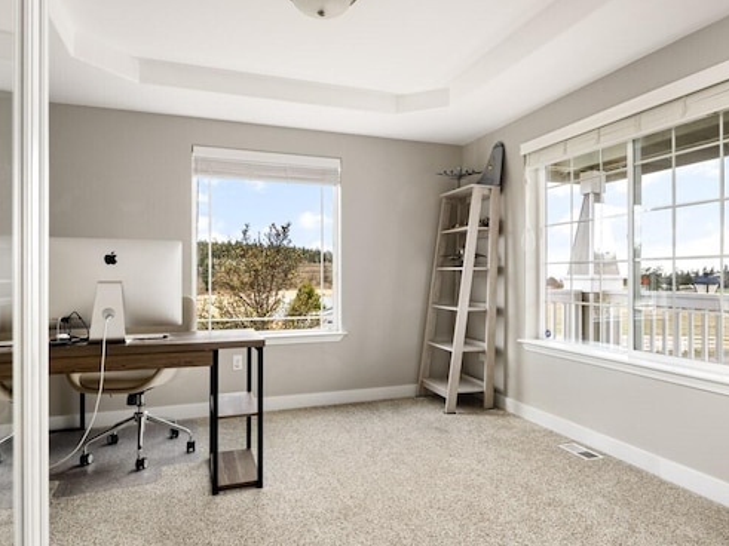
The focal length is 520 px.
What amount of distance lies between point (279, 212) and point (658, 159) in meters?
2.93

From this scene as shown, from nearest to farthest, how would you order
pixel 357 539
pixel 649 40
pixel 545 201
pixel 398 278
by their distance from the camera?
pixel 357 539, pixel 649 40, pixel 545 201, pixel 398 278

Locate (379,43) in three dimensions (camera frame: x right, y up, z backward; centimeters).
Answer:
(10, 141, -323)

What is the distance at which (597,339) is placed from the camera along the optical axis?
345cm

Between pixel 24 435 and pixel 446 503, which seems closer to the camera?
pixel 24 435

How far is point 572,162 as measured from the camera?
3.65 metres

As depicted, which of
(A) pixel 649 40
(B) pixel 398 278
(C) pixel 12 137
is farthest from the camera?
(B) pixel 398 278

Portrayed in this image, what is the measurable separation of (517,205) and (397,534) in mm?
2746

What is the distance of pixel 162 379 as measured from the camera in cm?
341

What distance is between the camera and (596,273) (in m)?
3.43

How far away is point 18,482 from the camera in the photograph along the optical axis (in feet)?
3.79

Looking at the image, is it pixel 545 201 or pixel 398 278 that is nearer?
pixel 545 201

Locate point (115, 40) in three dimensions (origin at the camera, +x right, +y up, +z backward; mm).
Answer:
(-1494, 1400, -3278)

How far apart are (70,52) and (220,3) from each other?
98 centimetres

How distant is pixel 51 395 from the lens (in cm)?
389

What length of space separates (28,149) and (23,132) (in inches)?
2.0

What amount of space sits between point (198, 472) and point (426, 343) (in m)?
2.33

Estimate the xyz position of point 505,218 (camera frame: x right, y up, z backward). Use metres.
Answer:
(1.18, 0.45, -4.27)

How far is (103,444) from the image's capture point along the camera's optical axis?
140 inches

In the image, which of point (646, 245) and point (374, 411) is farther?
point (374, 411)

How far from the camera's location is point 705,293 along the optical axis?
2.63 meters

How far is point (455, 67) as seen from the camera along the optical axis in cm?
357

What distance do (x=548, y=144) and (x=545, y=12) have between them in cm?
114
